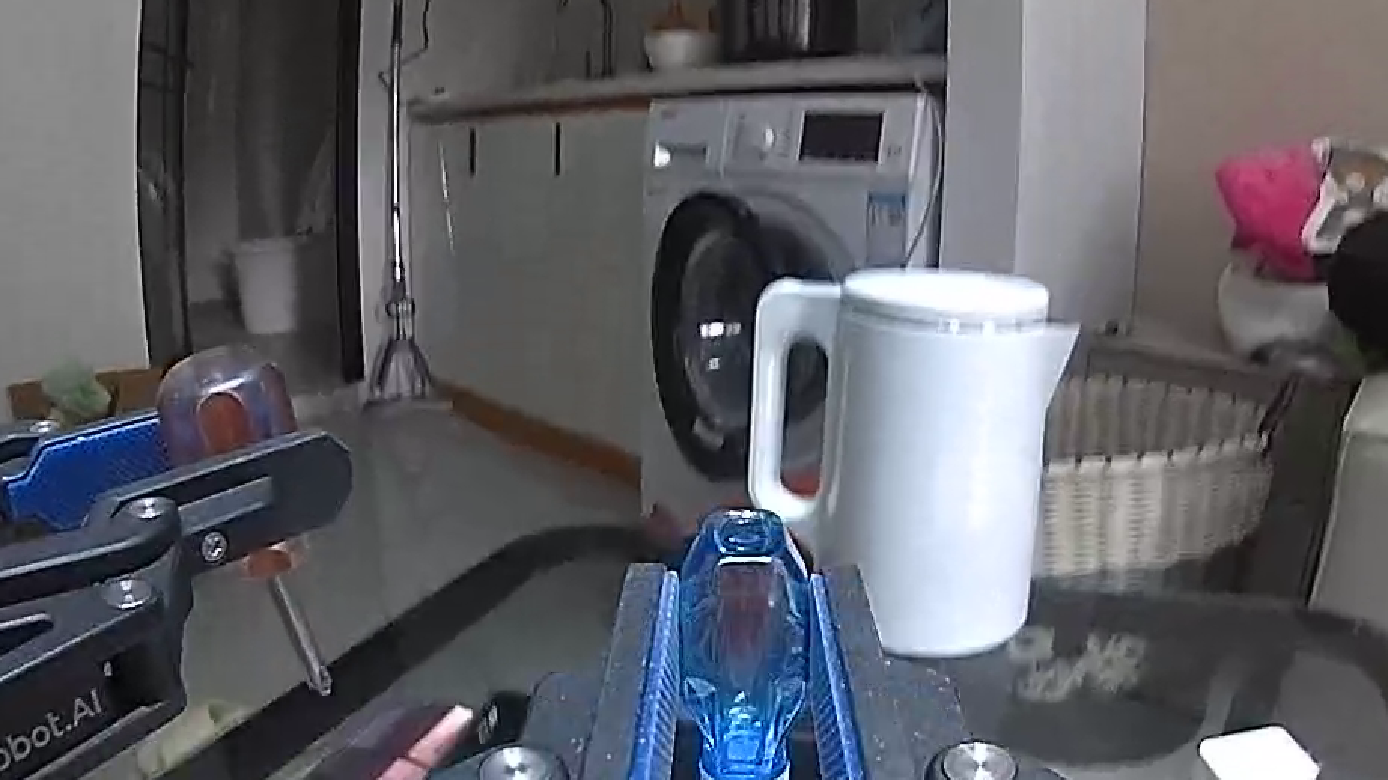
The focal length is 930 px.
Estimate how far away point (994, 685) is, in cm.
51.2
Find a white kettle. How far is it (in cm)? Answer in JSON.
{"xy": [941, 359], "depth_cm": 52.1}
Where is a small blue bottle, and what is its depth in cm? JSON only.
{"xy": [741, 583], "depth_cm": 11.6}
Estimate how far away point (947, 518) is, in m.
0.541
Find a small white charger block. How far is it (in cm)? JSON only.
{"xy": [1251, 767], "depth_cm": 37.8}
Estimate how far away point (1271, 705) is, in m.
0.465
